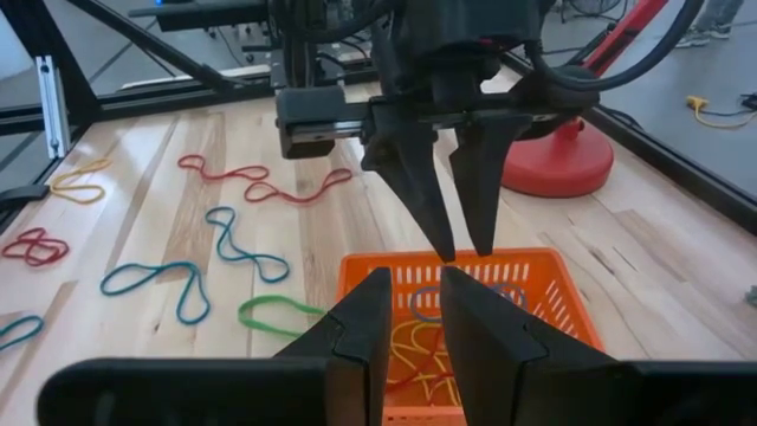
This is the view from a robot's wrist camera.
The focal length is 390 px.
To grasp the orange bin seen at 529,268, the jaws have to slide right.
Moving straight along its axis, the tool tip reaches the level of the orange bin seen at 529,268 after 0.15 m.
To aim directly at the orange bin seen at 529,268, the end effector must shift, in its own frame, down.
